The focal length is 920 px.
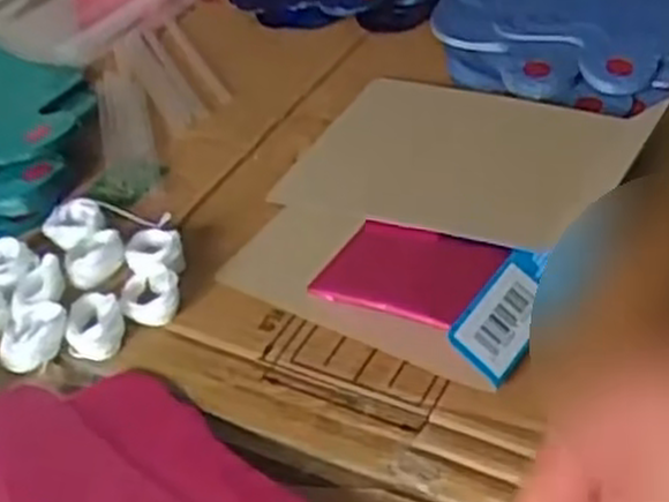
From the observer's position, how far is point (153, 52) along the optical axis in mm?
606

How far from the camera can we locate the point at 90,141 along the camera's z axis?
54.7 centimetres

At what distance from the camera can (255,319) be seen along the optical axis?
42.0 cm

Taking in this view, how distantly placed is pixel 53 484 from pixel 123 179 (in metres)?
0.19

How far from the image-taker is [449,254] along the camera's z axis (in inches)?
16.26

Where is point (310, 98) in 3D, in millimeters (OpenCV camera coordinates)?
(-11, -88, 544)

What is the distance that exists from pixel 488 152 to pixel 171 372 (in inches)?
8.50

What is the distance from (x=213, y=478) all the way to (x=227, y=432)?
2.7 cm

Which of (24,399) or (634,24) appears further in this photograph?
(634,24)

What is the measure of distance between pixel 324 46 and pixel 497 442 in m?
0.31

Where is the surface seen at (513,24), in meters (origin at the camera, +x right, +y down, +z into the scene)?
(0.112, -0.140, 0.555)

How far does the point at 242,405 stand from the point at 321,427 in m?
0.04

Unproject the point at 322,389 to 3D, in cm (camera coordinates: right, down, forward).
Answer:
(-0.3, 5.7, 38.6)

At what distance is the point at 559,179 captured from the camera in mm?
506

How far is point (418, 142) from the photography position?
52.9 cm

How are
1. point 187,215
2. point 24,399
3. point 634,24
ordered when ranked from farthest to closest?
1. point 634,24
2. point 187,215
3. point 24,399

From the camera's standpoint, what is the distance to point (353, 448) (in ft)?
1.19

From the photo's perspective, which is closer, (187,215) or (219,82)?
(187,215)

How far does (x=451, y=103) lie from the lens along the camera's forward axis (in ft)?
1.70

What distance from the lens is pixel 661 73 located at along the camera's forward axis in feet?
1.65

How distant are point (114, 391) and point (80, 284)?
0.07 m

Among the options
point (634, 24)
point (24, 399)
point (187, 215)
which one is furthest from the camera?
point (634, 24)
